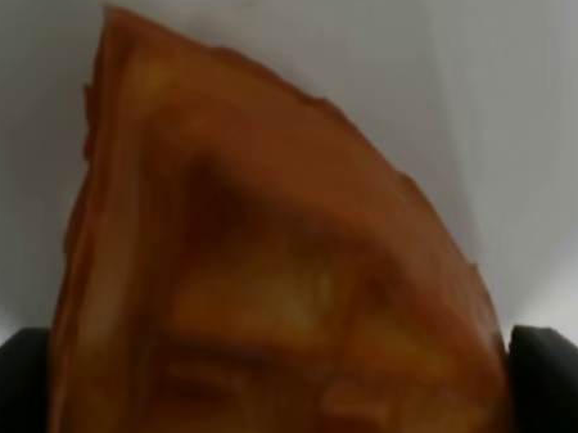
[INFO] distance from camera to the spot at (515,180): 13 centimetres
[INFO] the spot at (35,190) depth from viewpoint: 11 centimetres
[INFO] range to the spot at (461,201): 13 centimetres
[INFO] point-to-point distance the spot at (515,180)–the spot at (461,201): 1 centimetre
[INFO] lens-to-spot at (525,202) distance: 13 centimetres
